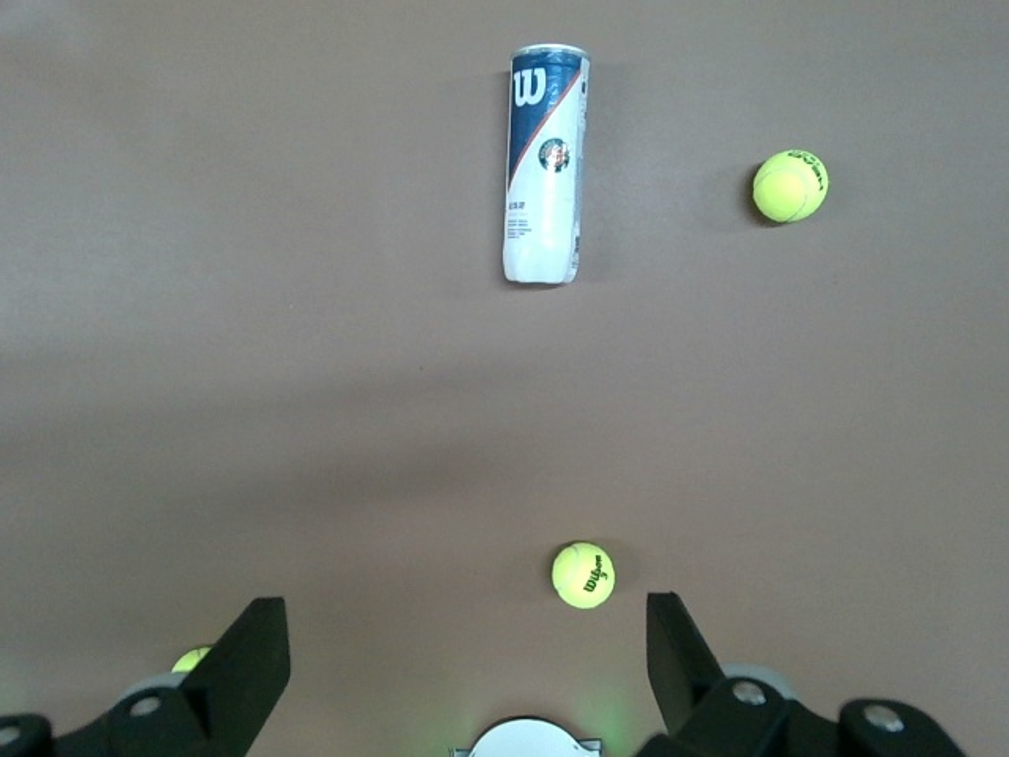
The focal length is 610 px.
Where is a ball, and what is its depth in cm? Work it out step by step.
Pixel: (790, 182)
Edges: (790, 150), (790, 221)
Size in the image = 221 - 150 = 71 px
Real size ≈ 6.6 cm
Distance = focal length × real size / size in the image = 610 × 6.6 / 71 = 56.7 cm
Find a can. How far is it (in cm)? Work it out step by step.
Pixel: (547, 71)
Edges: (540, 283), (551, 44)
Size in the image = √((551 - 540)² + (283 - 44)²) = 239 px
Real size ≈ 21.2 cm
Distance = focal length × real size / size in the image = 610 × 21.2 / 239 = 54.1 cm
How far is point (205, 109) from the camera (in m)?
0.63
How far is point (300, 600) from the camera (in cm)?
72.9
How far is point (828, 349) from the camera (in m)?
0.65
